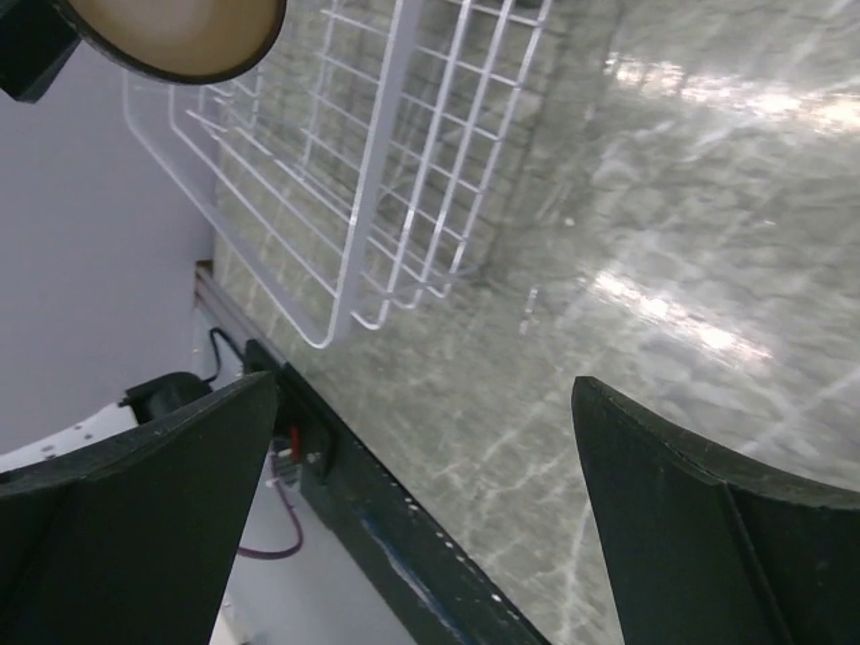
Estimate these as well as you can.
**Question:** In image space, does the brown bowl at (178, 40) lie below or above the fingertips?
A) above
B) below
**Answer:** A)

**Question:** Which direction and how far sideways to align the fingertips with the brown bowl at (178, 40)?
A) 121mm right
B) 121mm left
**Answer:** B)

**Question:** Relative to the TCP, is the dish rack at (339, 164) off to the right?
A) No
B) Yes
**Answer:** A)

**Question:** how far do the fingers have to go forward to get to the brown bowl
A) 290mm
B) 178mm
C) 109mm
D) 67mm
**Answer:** B)

